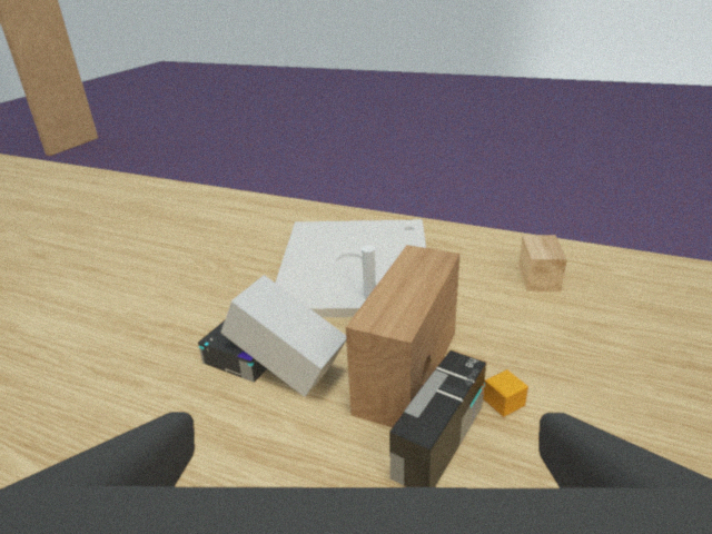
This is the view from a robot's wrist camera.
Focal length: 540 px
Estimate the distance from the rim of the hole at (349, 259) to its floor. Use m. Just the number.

0.004

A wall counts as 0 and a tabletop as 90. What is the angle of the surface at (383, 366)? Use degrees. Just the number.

0

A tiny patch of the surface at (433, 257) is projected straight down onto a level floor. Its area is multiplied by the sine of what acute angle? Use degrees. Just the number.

90

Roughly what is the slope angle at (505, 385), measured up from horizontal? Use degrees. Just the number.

1

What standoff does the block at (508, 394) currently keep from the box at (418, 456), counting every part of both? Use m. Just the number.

0.006

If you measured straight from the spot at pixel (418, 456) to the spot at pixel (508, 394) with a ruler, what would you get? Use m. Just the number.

0.095

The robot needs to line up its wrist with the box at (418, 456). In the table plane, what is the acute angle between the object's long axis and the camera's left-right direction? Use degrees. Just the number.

57

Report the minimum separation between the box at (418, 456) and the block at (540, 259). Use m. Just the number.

0.170

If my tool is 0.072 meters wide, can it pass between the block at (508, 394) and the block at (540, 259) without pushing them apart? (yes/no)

yes

